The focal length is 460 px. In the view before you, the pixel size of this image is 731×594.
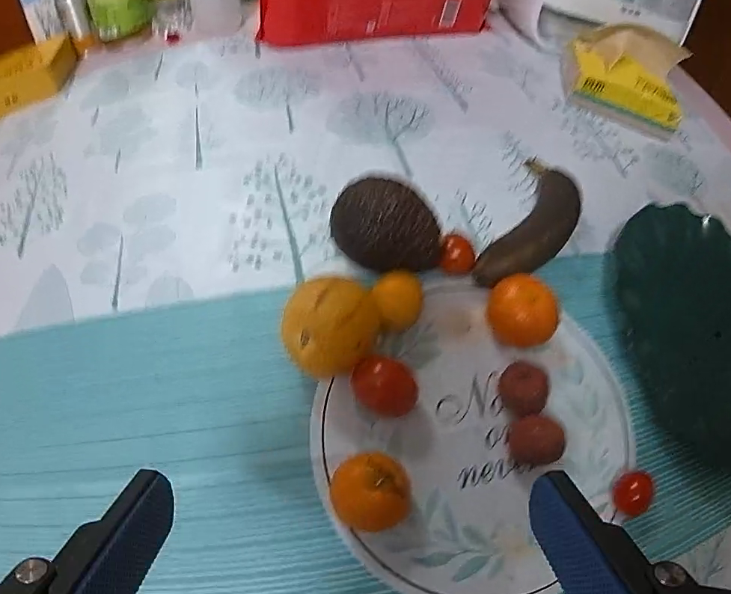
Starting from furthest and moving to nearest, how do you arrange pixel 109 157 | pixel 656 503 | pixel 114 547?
pixel 109 157, pixel 656 503, pixel 114 547

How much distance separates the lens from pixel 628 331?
0.260 metres

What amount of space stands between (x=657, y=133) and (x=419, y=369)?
1.383ft

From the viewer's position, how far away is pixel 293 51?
0.458 meters

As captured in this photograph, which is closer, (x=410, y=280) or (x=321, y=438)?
(x=321, y=438)

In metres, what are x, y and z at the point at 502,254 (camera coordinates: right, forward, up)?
(0.087, 0.283, 0.028)

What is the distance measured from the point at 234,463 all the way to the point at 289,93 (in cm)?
33.7

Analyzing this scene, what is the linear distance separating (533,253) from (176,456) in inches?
9.81

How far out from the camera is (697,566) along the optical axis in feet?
0.664

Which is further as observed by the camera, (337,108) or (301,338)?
(337,108)

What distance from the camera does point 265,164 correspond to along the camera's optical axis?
0.351m

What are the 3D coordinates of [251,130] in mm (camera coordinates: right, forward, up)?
(-97, 375, 147)

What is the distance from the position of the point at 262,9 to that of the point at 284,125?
0.169 m

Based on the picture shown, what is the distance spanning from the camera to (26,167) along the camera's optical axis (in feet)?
1.150

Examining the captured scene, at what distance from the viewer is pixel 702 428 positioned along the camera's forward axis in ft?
0.787

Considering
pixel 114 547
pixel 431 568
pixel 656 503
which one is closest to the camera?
pixel 114 547

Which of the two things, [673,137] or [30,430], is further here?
[673,137]

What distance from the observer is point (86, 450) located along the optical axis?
0.727 ft

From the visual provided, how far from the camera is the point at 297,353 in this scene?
0.235 metres

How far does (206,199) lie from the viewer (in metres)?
0.327

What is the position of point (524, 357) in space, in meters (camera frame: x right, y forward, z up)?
(0.100, 0.275, -0.036)

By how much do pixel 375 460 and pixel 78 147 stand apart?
0.391 metres

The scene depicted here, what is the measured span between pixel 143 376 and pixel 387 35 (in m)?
0.452
